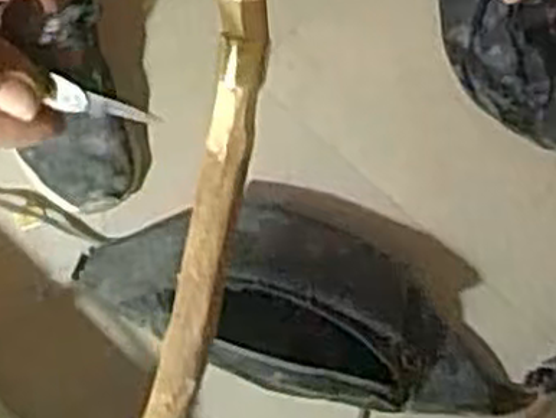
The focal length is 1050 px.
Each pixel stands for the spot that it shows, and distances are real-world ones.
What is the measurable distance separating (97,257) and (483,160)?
405 mm

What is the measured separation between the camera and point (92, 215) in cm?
101.5

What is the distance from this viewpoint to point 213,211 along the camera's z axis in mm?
410

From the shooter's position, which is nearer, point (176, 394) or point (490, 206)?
point (176, 394)

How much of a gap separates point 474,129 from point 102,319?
0.421 metres

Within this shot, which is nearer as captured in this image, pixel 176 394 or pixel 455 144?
pixel 176 394

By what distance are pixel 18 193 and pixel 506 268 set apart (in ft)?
1.593

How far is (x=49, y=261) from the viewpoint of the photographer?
3.283 ft

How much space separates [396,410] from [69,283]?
32.5cm

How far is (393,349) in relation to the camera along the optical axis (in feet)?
3.270

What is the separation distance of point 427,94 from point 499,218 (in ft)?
0.478

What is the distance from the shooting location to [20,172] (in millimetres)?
1007

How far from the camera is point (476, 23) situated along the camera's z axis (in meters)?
1.073

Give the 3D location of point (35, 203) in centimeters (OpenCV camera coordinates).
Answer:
(-23.7, -0.5, 100.9)

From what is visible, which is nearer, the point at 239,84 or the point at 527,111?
the point at 239,84

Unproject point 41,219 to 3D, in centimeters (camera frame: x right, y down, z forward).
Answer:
(-23.1, 1.1, 100.7)

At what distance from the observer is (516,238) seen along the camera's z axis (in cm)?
107.2

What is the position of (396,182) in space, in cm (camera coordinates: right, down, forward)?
(11.9, -2.7, 107.7)

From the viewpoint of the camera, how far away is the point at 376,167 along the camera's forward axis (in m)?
1.076

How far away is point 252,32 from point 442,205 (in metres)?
0.712

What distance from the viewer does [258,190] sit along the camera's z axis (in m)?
1.035
